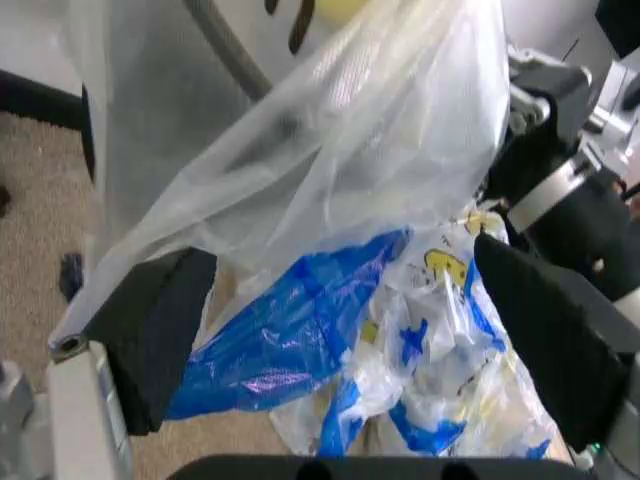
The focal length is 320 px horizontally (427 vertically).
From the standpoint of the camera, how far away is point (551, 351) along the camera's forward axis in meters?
0.09

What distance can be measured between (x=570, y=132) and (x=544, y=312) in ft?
0.47

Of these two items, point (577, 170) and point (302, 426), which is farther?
point (302, 426)

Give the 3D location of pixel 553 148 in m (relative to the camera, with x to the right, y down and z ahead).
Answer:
(0.139, -0.041, 0.191)

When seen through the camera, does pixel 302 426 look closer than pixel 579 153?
No

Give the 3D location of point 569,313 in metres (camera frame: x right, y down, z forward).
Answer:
(0.063, 0.014, 0.082)

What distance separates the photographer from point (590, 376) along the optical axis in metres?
0.08

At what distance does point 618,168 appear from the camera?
19.0cm

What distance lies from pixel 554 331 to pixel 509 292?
1.9 cm

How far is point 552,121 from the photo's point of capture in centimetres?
18.2

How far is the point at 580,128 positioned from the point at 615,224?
1.79 inches

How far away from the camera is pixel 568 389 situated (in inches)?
3.23

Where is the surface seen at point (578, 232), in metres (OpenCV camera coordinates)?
(0.153, -0.004, 0.189)

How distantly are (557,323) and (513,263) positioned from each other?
21mm

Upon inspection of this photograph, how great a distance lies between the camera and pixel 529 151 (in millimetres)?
202

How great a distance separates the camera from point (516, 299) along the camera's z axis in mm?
100

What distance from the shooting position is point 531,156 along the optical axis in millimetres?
202

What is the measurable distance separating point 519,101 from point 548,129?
20 mm

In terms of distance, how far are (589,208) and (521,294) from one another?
134 mm

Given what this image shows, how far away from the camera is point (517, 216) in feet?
0.70
